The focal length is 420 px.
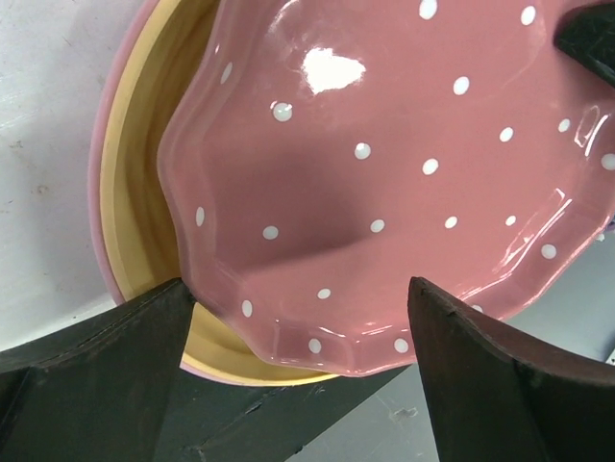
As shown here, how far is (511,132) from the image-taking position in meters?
0.167

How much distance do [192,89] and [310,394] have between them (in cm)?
20.1

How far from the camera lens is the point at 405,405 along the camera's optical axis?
13.18 inches

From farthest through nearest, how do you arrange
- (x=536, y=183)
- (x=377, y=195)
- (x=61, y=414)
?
1. (x=536, y=183)
2. (x=377, y=195)
3. (x=61, y=414)

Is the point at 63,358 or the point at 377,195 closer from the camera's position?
the point at 63,358

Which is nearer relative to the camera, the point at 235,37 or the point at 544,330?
the point at 235,37

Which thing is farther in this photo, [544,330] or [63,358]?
[544,330]

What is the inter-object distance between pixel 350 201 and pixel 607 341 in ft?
2.208

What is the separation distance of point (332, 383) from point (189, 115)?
7.90 inches

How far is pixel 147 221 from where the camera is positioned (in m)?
0.129

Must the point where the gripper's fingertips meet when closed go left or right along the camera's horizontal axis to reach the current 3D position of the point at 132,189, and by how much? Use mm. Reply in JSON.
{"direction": "left", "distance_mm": 47}

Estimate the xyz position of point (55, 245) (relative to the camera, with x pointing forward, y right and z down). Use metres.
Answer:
(0.140, -0.085, 0.005)

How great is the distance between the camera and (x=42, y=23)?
4.44 inches

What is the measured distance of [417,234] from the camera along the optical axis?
0.180 meters

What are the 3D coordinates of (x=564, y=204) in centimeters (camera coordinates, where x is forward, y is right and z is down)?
(18.9, 11.9, -1.2)

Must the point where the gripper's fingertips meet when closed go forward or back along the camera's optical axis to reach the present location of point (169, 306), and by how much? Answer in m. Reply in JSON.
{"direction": "back", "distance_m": 0.023}

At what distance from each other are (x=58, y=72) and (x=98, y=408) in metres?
0.093

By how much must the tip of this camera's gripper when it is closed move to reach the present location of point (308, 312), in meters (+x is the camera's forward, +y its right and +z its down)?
(0.033, 0.004, 0.017)

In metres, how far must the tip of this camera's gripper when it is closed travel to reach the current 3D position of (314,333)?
0.044

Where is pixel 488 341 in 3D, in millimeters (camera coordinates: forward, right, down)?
(85, 38, 23)

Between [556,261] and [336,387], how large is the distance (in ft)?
0.495

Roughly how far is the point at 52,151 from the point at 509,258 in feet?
0.639

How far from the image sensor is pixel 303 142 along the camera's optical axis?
0.142 meters

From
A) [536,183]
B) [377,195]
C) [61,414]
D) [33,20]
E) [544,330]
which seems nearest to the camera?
[61,414]

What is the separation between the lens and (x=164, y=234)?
13.8 centimetres

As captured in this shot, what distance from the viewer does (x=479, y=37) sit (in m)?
0.140

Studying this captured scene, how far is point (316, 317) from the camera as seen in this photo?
18.4 cm
